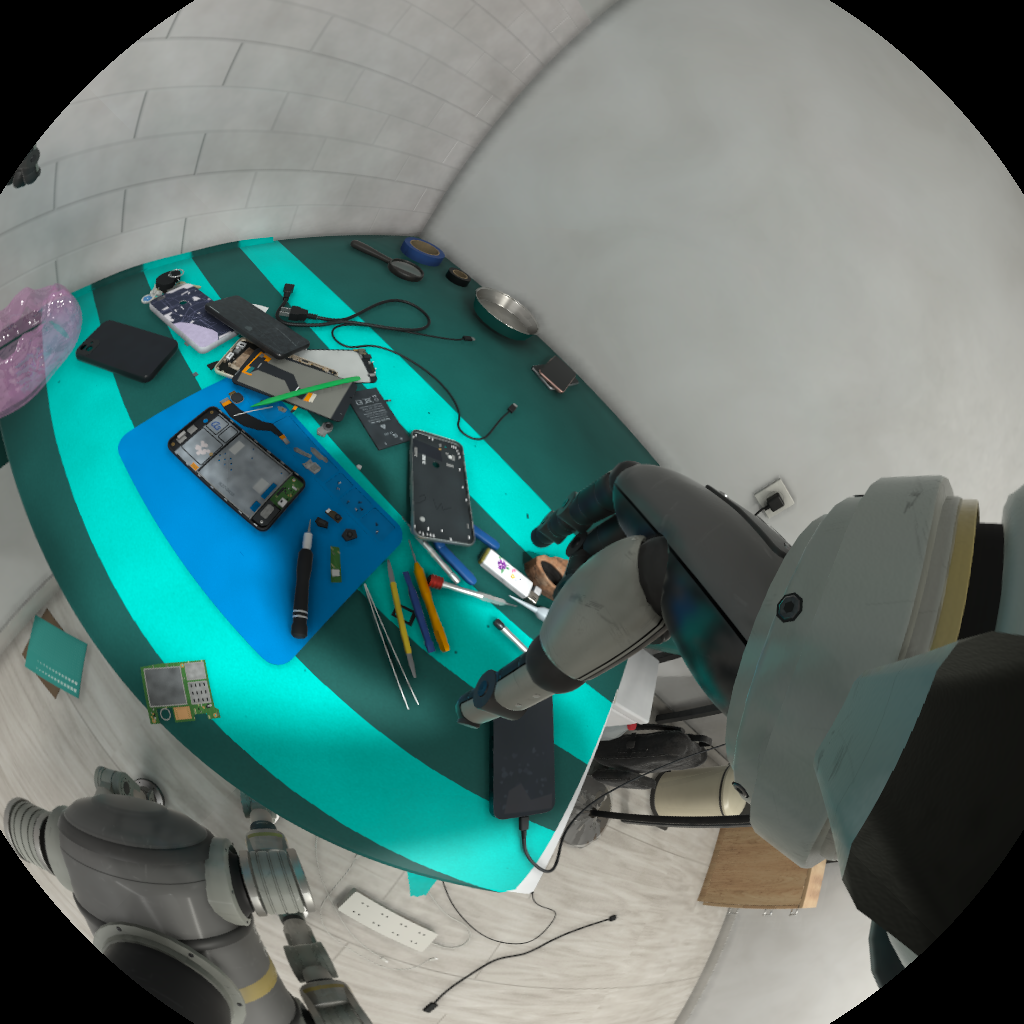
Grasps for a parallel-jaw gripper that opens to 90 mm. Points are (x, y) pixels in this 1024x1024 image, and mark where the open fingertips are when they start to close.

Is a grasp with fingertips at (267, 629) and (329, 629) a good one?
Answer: Yes

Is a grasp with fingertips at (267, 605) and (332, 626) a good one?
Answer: Yes

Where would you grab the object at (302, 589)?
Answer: [[283, 580], [319, 586]]

